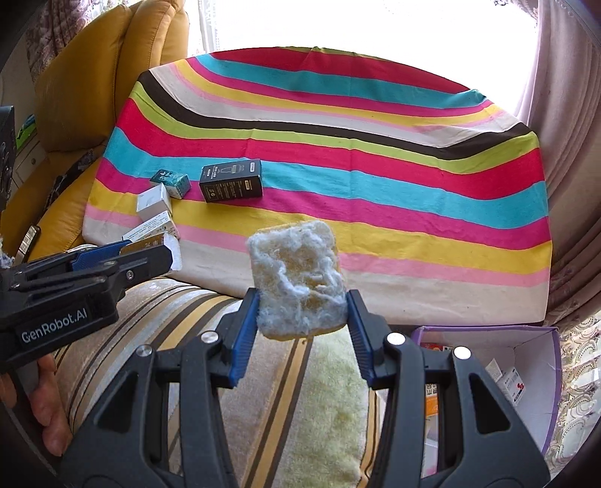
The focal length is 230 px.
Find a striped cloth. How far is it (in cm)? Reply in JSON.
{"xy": [426, 182], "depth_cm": 35.0}
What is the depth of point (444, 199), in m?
0.326
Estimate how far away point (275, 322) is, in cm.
10.2
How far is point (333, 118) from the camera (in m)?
0.474
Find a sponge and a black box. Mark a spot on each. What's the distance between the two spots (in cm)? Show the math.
Sponge: at (297, 277), depth: about 11.2 cm
Black box: at (232, 180), depth: about 28.1 cm
Difference across the image: about 12.5 cm
Depth difference = 28.1 - 11.2 = 16.9 cm
Total distance = sqrt(difference across the image^2 + depth difference^2) = sqrt(12.5^2 + 16.9^2) = 21.0 cm
